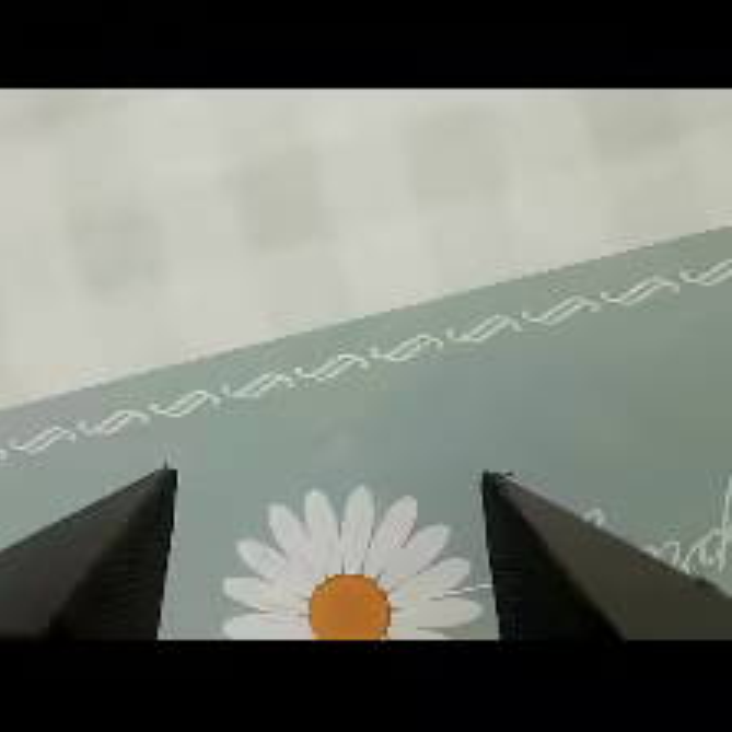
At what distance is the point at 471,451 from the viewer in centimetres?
35.5

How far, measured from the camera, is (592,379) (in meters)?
0.352

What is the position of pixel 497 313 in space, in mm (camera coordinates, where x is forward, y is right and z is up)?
(351, 58, 23)

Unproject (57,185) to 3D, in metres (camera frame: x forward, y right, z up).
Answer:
(0.354, -0.140, 0.082)

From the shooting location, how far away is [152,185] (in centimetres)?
35.2

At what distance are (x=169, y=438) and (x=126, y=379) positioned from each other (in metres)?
0.034

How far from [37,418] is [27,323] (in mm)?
44

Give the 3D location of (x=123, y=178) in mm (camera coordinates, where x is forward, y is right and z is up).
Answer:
(352, -109, 84)

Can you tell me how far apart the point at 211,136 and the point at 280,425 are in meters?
0.133

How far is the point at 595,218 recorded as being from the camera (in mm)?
347

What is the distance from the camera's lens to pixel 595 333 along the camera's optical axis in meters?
0.351

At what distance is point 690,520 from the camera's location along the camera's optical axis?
0.354 metres

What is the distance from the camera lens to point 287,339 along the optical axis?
355 mm

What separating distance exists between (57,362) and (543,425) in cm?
22.3

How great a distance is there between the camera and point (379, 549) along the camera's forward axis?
359mm

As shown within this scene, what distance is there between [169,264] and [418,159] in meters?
0.121

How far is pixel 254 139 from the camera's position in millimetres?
349

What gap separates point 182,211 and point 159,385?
8.0 centimetres
